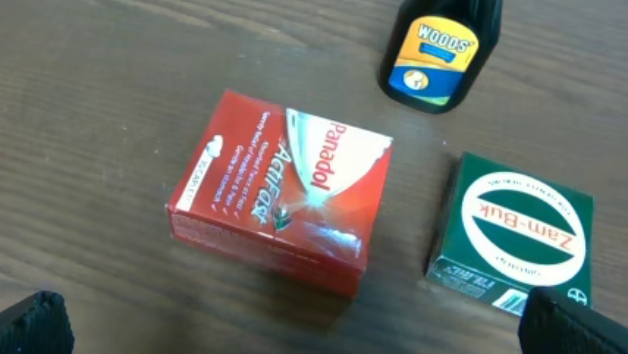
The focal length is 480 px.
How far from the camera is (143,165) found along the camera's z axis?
239 mm

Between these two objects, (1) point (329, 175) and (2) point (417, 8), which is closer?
(1) point (329, 175)

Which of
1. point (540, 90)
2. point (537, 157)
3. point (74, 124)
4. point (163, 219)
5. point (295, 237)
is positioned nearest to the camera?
point (295, 237)

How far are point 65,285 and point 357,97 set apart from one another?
7.20 inches

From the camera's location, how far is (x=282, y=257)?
0.673 feet

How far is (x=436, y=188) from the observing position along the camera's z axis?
257 millimetres

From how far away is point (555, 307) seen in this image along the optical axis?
0.271 ft

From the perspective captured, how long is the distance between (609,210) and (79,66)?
307mm

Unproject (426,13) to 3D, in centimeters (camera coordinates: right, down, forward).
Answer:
(5.5, -8.1, 23.5)

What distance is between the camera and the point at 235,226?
0.196m

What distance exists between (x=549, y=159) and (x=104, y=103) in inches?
9.98

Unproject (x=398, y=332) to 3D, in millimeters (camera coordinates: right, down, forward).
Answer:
(36, 67, 213)

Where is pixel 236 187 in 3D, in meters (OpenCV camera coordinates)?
(-0.033, 0.004, 0.204)

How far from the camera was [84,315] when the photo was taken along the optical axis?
0.197 metres

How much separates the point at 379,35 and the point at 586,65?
14.3cm

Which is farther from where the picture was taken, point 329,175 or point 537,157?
point 537,157

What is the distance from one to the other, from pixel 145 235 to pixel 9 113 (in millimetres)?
108

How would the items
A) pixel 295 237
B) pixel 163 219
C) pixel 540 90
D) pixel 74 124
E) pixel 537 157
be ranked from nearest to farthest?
pixel 295 237
pixel 163 219
pixel 74 124
pixel 537 157
pixel 540 90

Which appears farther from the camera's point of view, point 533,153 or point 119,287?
point 533,153

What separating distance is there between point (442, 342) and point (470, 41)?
0.469 feet

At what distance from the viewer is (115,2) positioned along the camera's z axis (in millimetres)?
302

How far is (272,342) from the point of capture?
0.203m

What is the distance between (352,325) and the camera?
0.695 ft
